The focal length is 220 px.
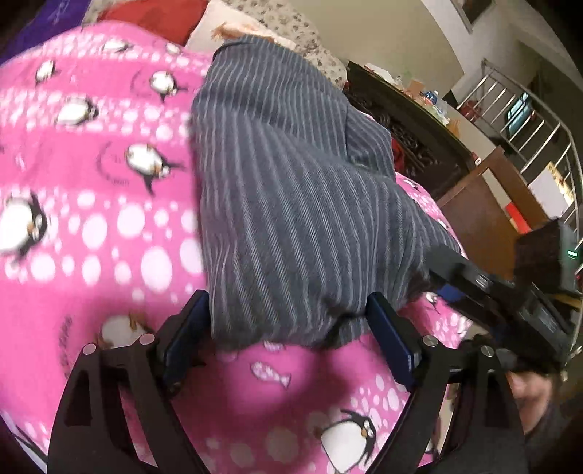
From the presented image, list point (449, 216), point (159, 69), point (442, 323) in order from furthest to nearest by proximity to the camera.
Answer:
1. point (449, 216)
2. point (442, 323)
3. point (159, 69)

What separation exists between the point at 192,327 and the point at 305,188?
83mm

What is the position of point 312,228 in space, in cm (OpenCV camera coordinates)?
(1.1, -0.5, 10.2)

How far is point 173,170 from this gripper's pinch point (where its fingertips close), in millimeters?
128

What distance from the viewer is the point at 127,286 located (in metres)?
0.09

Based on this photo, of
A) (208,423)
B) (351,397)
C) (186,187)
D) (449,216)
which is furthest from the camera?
(449,216)

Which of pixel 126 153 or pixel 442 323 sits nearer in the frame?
pixel 126 153

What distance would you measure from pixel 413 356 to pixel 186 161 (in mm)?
197

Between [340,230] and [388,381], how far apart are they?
5.49 inches

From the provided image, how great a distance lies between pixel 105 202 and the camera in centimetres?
10.4

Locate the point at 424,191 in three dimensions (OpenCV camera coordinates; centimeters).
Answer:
(36.2, -12.7, 51.5)

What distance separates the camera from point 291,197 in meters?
0.10

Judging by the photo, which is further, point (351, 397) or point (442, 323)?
point (442, 323)

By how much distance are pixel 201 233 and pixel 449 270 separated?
159 mm

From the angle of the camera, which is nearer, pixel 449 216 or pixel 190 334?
pixel 190 334

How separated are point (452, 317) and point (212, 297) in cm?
39.0

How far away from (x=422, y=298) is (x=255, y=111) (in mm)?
310

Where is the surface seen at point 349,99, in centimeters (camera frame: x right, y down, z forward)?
(36.0, -82.5, 110.9)

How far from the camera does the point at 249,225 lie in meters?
0.10

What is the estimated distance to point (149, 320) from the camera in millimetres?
91

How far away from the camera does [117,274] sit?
0.299 ft

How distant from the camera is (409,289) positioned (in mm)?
132

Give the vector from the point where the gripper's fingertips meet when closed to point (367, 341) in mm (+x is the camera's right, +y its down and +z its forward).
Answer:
(62, 47, 28)

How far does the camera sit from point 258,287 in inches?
3.71

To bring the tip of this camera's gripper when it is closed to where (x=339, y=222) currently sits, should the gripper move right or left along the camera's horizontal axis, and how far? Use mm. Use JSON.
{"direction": "right", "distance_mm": 24}

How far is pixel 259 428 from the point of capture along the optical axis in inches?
3.16

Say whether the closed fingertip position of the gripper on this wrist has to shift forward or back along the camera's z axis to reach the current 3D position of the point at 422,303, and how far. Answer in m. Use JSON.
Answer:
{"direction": "forward", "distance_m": 0.135}
